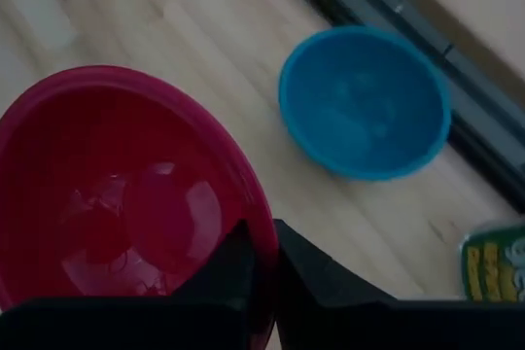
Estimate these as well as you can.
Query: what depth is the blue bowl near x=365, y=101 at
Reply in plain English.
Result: The distance between the lens and the blue bowl near x=365, y=101 is 33.4 cm.
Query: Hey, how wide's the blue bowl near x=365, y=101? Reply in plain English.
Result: The true width of the blue bowl near x=365, y=101 is 15.5 cm.
